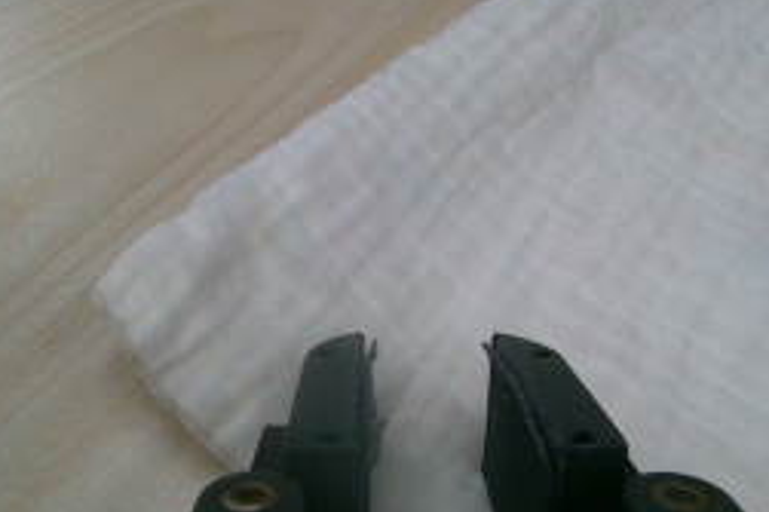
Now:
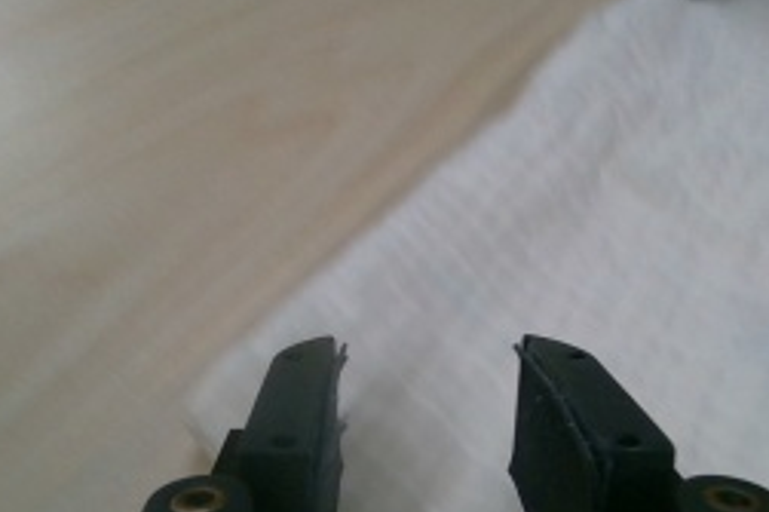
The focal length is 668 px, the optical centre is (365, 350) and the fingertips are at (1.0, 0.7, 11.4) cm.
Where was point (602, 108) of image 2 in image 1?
out of view
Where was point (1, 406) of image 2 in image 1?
out of view
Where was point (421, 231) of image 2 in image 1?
[384, 112]
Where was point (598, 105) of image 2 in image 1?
out of view
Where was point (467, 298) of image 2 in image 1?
[430, 189]
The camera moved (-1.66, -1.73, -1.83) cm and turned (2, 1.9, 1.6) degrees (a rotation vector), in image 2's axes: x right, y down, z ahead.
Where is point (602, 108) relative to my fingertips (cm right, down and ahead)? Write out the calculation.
Same point in image 1: out of view, so can't triangulate
Depth ≈ 20.9 cm
Right of the camera = (x − centre x) × depth ÷ focal length = (602 − 365) × 20.9 ÷ 668 = 7.4 cm
Down from the camera = (y − centre y) × depth ÷ focal length = (108 − 350) × 20.9 ÷ 668 = -7.6 cm
From the fingertips = (right, down, depth) − fingertips = (7.4, -7.6, 20.9) − (1.0, 0.7, 11.4) = (6.4, -8.3, 9.5) cm
If I closed now, would that point be between the fingertips? no
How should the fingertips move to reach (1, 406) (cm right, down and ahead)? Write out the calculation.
Same point in image 1: out of view, so can't triangulate
Depth ≈ 13.3 cm
Right of the camera = (x − centre x) × depth ÷ focal length = (1 − 365) × 13.3 ÷ 668 = -7.2 cm
Down from the camera = (y − centre y) × depth ÷ focal length = (406 − 350) × 13.3 ÷ 668 = 1.1 cm
From the fingertips = (right, down, depth) − fingertips = (-7.2, 1.1, 13.3) − (1.0, 0.7, 11.4) = (-8.2, 0.4, 1.9) cm
If I closed now, would that point be between the fingertips? no
